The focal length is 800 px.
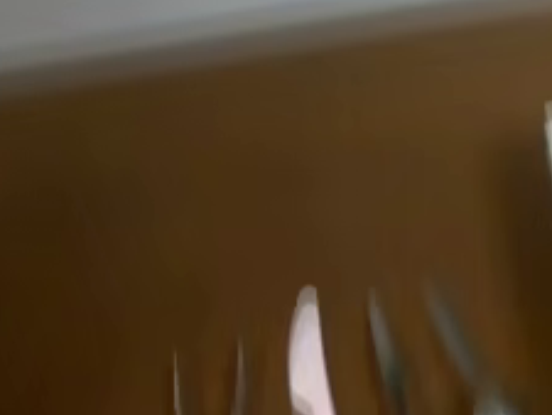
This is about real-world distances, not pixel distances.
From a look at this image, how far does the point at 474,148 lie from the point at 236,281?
18.6cm

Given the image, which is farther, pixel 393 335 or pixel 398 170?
pixel 398 170

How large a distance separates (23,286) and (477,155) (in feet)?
1.065

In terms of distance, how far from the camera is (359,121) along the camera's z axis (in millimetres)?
592

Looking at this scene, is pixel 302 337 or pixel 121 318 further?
pixel 121 318

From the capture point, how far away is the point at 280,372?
466mm

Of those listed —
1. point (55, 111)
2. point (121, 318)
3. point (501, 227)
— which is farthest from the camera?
point (55, 111)

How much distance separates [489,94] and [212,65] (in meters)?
0.236

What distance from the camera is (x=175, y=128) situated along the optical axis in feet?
2.109

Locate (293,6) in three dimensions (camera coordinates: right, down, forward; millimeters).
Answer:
(17, -168, 690)

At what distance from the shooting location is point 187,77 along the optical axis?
682 millimetres

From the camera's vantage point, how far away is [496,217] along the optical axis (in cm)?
49.7

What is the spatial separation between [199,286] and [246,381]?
8.4cm

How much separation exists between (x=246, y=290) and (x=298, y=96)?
183 millimetres

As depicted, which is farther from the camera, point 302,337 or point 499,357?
point 302,337

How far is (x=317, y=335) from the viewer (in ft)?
1.556

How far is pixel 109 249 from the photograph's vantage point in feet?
1.880

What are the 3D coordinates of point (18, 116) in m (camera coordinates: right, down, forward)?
(-0.212, -0.074, 0.706)

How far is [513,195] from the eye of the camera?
50.6 centimetres

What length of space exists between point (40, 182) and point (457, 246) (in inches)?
13.06

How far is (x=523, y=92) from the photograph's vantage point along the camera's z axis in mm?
567

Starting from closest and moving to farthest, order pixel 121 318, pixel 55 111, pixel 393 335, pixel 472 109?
pixel 393 335, pixel 121 318, pixel 472 109, pixel 55 111

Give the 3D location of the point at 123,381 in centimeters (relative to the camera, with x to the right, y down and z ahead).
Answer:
(-9.2, 10.7, 49.4)
